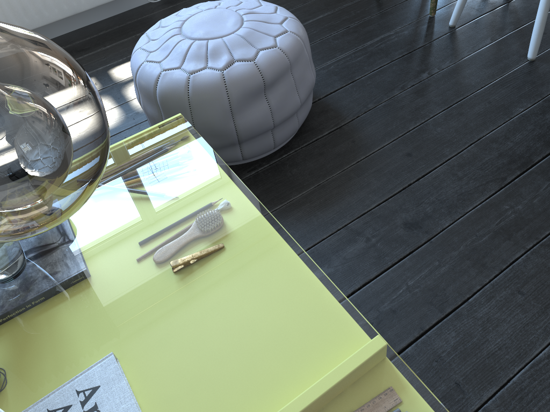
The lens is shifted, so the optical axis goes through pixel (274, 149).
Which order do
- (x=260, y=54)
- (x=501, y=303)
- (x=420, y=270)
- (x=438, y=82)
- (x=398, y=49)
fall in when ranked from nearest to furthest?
(x=501, y=303)
(x=420, y=270)
(x=260, y=54)
(x=438, y=82)
(x=398, y=49)

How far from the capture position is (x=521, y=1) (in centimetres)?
213

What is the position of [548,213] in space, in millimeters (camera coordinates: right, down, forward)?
(737, 171, 1273)

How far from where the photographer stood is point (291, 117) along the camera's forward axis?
1526 mm

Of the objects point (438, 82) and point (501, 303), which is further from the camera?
point (438, 82)

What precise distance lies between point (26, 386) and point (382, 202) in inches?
426

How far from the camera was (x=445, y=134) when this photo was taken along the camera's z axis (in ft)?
5.08

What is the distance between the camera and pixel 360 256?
125cm

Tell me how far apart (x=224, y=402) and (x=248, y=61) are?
10.1 metres

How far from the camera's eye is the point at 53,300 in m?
10.2

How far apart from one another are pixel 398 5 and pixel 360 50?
431 millimetres

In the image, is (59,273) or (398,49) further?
(59,273)

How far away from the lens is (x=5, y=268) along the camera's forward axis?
2.61ft

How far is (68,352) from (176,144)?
4926mm

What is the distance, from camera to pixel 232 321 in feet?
33.6

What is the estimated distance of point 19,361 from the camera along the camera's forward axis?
9696 millimetres

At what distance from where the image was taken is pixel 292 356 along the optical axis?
9.87 meters

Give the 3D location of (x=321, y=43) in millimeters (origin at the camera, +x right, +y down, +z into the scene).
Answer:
(207, -469, 2079)

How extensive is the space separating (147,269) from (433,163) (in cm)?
1001

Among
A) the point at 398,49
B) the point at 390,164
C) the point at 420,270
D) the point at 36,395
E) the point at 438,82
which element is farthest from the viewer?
the point at 36,395

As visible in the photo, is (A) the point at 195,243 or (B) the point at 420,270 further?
(A) the point at 195,243

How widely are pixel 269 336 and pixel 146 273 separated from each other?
9.91 ft

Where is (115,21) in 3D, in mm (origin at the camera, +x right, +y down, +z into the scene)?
(-848, -683, 2510)
